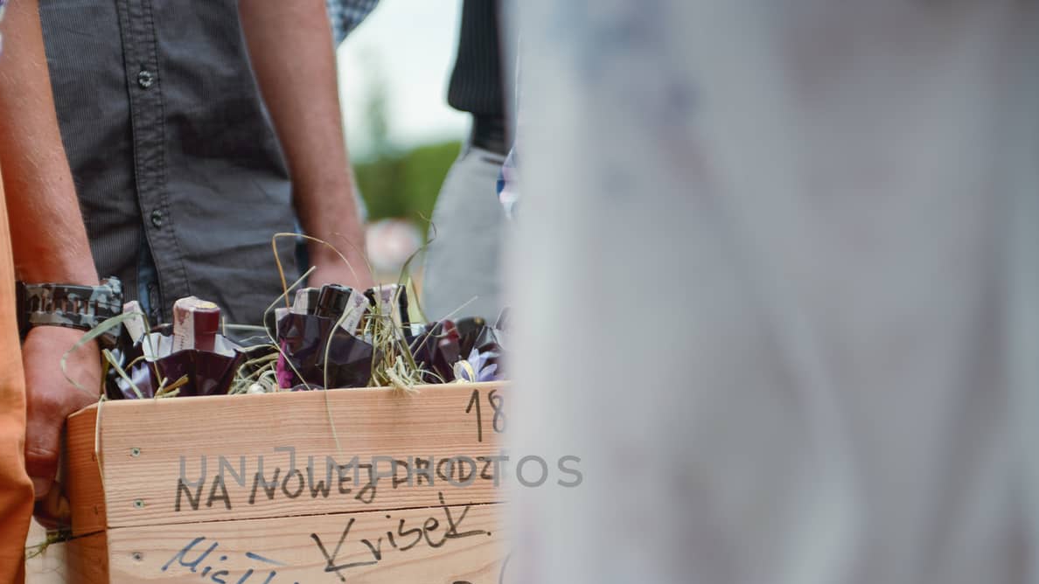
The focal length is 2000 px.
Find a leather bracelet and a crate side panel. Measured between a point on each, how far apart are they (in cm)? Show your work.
Leather bracelet: at (70, 306), depth ≈ 155.8 cm
Crate side panel: at (324, 448), depth ≈ 151.5 cm
Gap across the image ≈ 22.7 cm
Depth gap = 155.8 - 151.5 = 4.3 cm
Distance = √(gap across the image² + depth gap²) = √(22.7² + 4.3²) = 23.1 cm
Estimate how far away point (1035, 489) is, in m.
0.984
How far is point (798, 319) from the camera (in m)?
0.992
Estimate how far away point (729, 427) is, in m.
0.994
